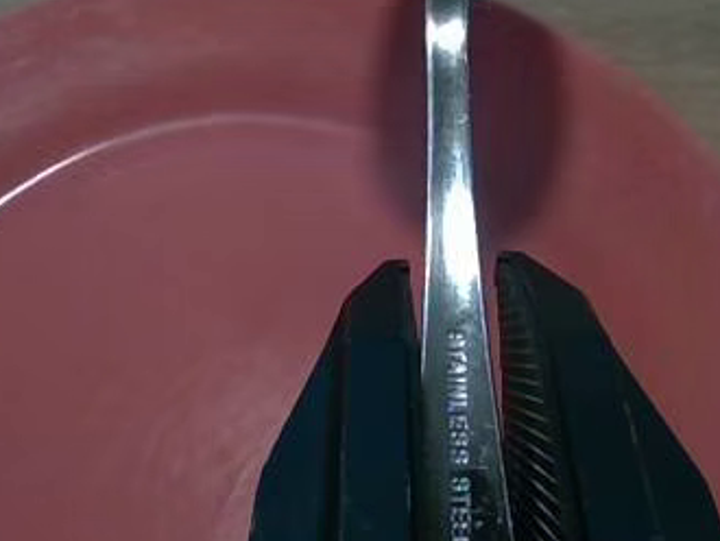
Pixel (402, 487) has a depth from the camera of 0.073 metres.
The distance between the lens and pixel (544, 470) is 0.078 metres.
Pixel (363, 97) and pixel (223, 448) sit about 0.071 metres from each other.
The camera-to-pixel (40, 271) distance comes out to 0.160 metres.
